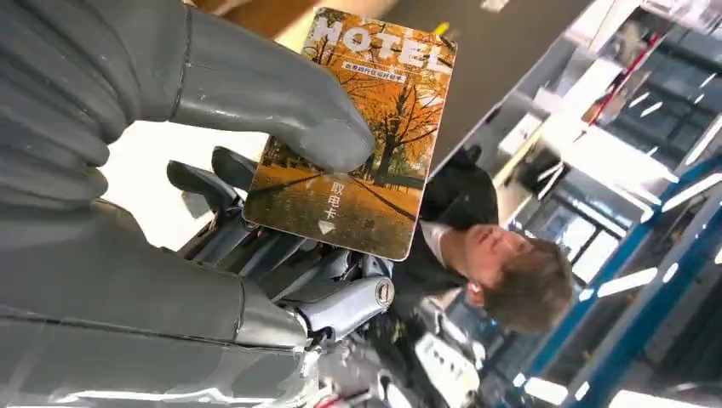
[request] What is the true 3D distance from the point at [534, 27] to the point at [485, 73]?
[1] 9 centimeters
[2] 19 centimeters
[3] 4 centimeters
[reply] [1]
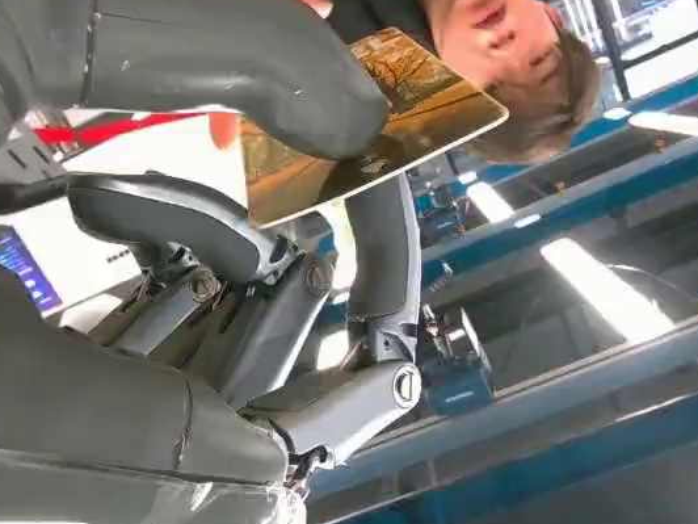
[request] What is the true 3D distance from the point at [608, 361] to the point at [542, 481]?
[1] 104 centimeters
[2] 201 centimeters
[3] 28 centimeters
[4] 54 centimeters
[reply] [4]
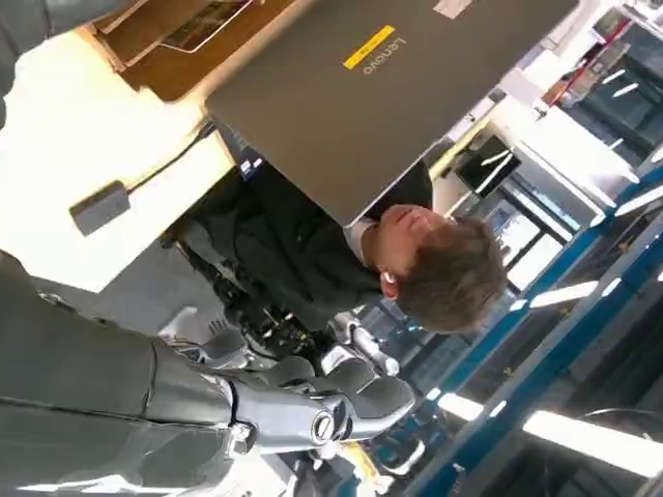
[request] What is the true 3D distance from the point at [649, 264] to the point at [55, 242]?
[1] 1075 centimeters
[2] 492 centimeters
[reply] [2]
